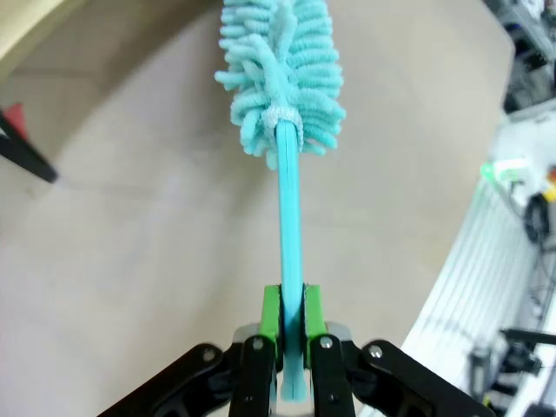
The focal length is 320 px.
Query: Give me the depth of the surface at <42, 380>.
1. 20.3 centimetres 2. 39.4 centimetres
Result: 1. 20.3 centimetres
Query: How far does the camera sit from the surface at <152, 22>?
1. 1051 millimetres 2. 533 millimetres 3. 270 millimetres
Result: 3. 270 millimetres
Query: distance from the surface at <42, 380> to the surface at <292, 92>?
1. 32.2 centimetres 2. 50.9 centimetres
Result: 1. 32.2 centimetres
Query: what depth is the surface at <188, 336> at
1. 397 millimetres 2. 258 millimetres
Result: 2. 258 millimetres
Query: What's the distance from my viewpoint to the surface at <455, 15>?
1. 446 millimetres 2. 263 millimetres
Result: 1. 446 millimetres
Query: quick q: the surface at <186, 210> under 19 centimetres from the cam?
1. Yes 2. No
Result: 2. No
